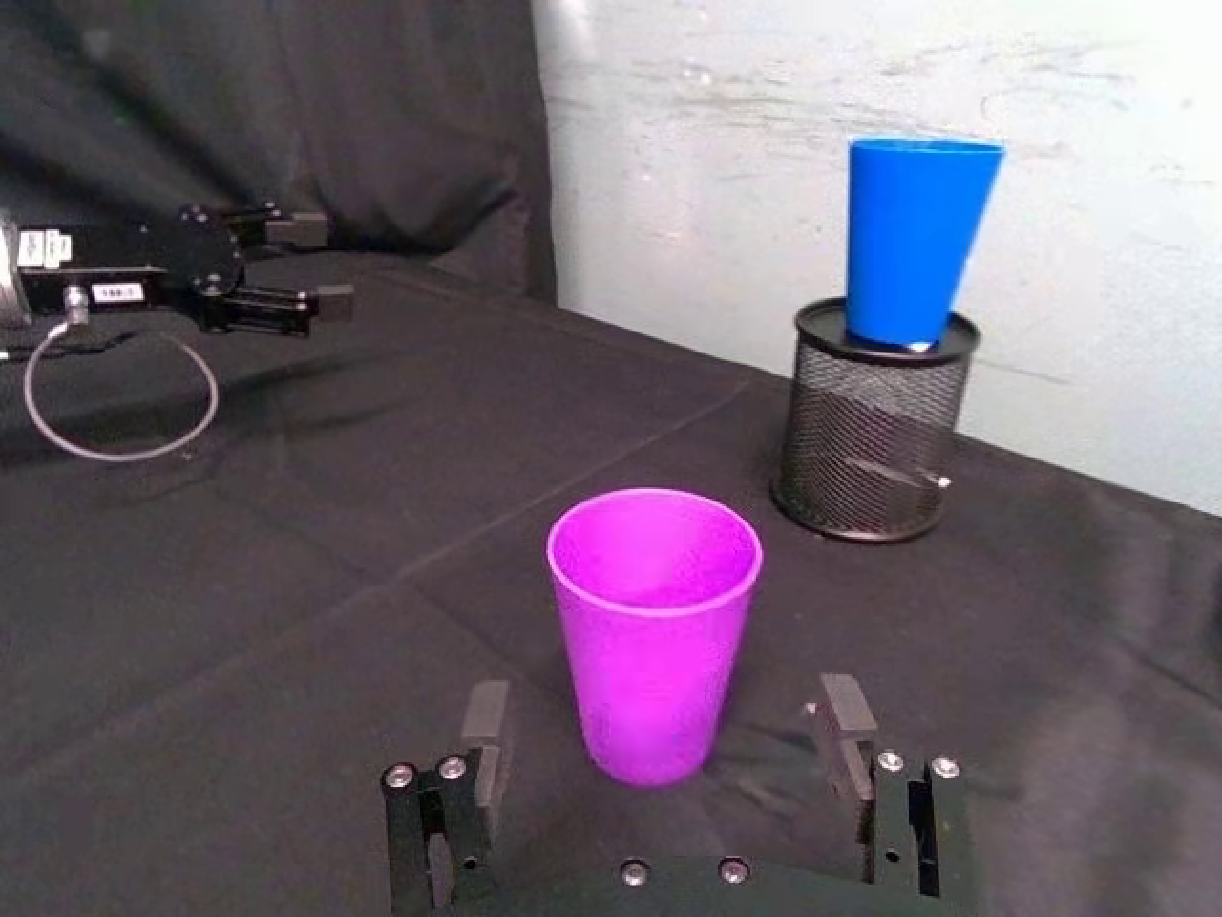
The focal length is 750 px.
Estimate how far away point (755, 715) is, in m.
0.271
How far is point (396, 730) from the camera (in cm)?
26.2
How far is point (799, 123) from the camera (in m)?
0.754
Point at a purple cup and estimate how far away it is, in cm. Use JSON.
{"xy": [655, 621], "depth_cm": 19.6}
